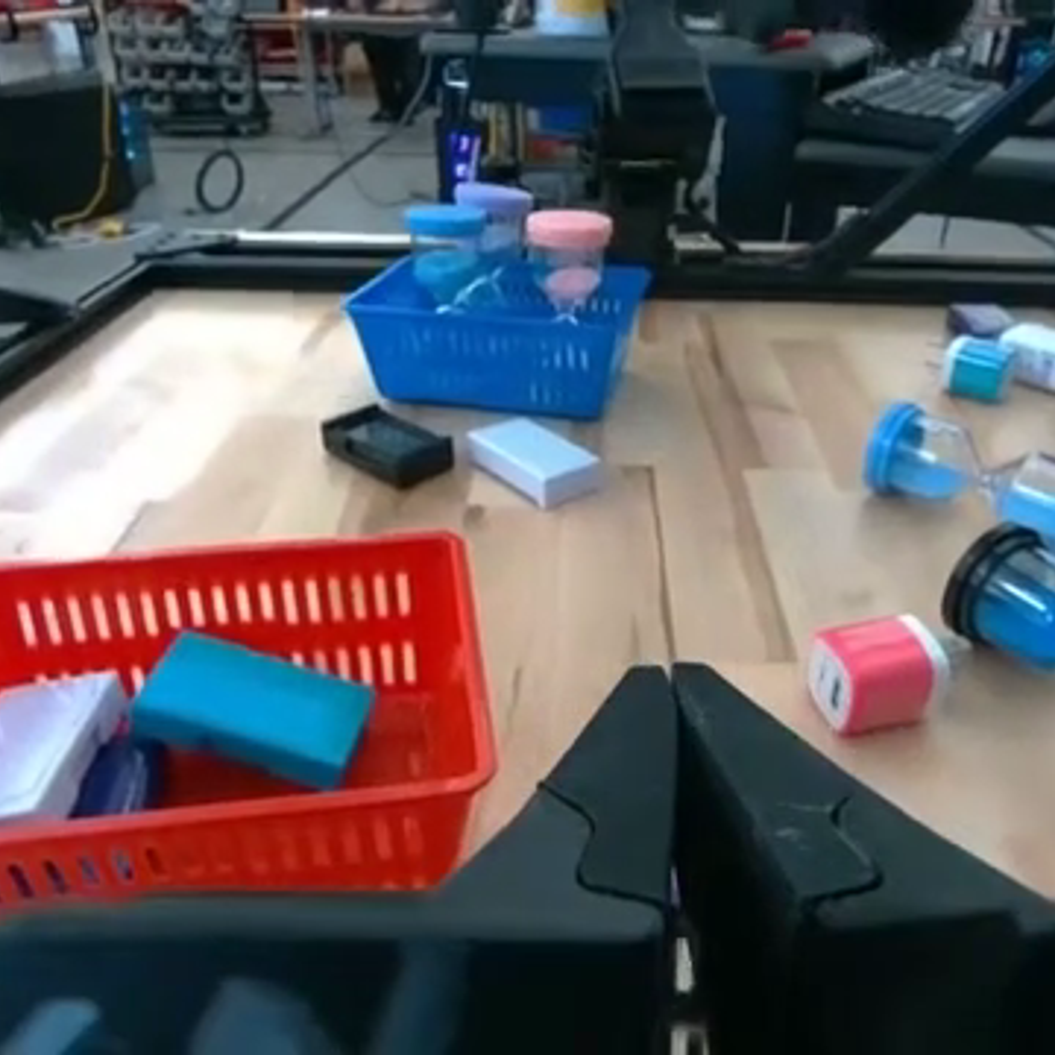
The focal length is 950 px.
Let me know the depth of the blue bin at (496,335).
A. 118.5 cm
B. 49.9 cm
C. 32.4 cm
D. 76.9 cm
B. 49.9 cm
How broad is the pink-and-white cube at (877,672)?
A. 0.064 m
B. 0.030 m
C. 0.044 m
C. 0.044 m
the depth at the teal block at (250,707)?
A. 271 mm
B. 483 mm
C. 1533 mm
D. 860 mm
A. 271 mm
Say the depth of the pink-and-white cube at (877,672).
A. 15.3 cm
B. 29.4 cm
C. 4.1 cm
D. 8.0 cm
B. 29.4 cm
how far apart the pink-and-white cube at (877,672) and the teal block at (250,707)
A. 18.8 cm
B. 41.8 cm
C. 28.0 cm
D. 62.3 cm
A. 18.8 cm
